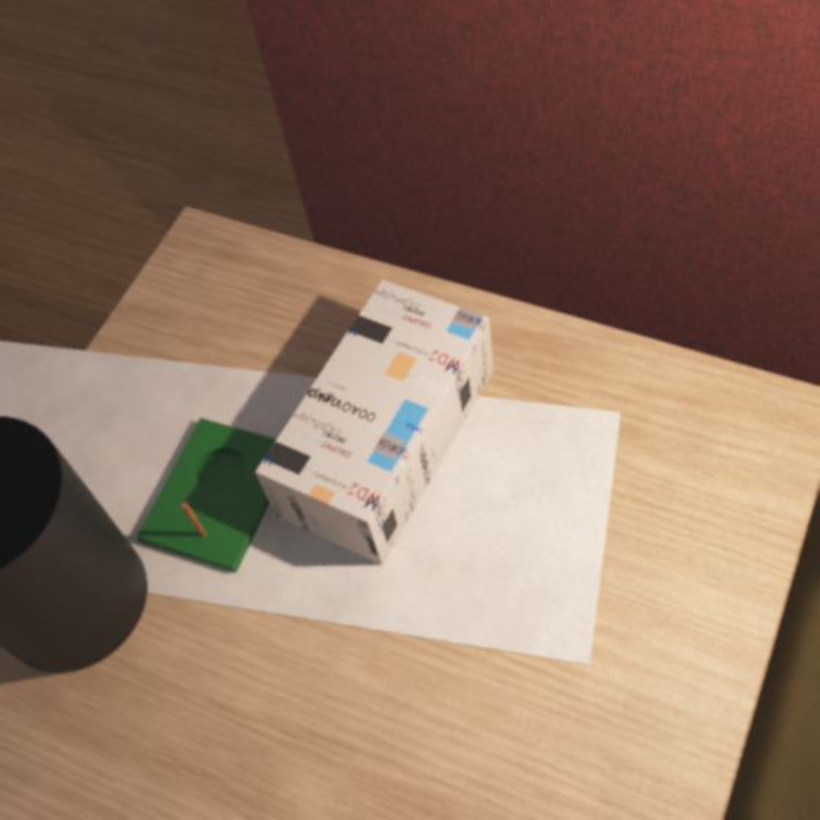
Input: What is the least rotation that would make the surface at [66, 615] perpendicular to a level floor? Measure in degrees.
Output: 1°
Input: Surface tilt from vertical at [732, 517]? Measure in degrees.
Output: 90°
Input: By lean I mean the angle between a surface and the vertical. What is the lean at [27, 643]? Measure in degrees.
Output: 1°
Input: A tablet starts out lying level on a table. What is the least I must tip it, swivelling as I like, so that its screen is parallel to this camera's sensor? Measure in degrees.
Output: 32°
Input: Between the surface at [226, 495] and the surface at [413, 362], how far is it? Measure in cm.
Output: 21 cm
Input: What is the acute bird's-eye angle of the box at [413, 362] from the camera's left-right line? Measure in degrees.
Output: 62°
